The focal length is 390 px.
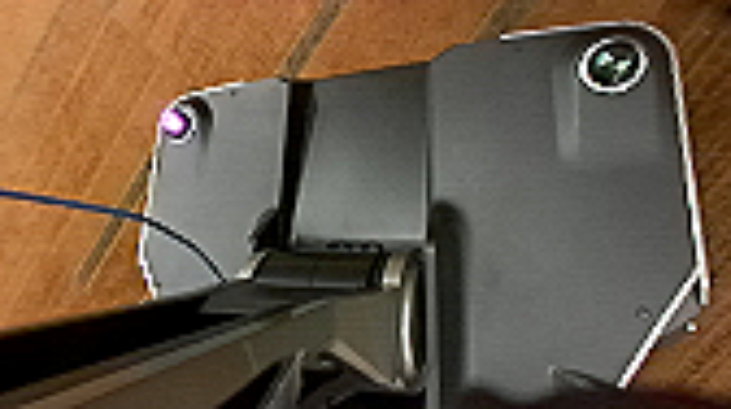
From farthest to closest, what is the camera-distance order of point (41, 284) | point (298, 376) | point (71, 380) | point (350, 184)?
point (41, 284), point (350, 184), point (298, 376), point (71, 380)

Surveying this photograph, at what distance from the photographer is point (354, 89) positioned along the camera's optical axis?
0.516 metres

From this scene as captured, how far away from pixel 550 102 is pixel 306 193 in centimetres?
29.5

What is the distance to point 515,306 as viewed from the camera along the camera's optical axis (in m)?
0.365

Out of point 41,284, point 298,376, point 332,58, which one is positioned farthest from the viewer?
point 41,284

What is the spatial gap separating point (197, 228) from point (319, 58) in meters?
0.437

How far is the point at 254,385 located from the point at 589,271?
30.6 cm

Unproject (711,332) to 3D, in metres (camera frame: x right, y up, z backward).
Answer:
(0.491, -0.182, -0.556)

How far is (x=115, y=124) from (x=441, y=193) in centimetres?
89.8

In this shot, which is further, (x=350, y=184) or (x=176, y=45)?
(x=176, y=45)

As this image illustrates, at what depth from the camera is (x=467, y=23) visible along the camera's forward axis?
69.8cm

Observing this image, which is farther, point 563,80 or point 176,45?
point 176,45

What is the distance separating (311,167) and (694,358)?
60.7cm

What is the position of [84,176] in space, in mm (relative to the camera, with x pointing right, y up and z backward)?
(-698, 71, -981)

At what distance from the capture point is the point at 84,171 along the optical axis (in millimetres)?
982

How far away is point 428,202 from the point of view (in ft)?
1.422

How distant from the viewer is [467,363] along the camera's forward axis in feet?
1.192

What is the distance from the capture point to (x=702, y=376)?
21.94 inches

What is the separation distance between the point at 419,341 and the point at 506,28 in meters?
0.578

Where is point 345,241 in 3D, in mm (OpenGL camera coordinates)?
(-22, -44, -472)

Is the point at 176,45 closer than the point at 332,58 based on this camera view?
No

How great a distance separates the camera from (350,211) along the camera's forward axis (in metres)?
0.479

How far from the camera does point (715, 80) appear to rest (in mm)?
569
